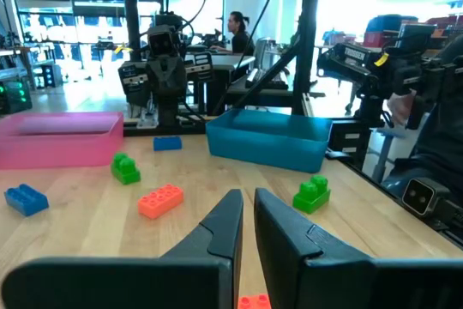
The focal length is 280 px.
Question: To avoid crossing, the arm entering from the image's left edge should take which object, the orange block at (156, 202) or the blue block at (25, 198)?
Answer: the blue block

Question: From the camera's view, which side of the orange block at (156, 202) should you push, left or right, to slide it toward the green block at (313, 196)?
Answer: left

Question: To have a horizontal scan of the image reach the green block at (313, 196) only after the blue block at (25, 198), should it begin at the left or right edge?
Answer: left

